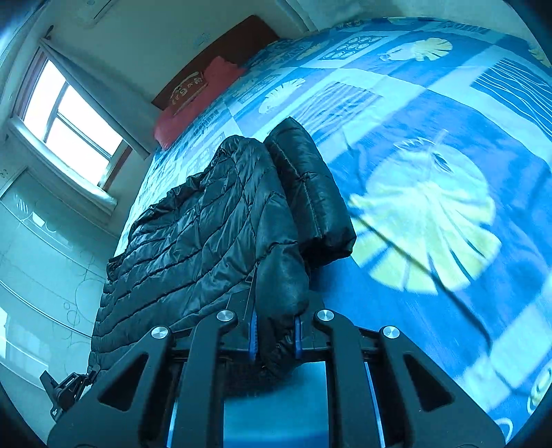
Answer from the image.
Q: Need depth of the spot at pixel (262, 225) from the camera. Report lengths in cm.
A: Roughly 11.7 cm.
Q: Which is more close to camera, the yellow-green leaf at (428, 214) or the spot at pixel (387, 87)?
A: Should be the yellow-green leaf at (428, 214).
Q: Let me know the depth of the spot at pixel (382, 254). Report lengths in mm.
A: The depth is 136 mm.
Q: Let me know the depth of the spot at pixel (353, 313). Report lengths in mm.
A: Estimated at 128 mm.
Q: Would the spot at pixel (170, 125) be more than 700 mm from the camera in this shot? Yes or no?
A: yes
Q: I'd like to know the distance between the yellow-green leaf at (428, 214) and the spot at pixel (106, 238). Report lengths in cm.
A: approx 296.0 cm
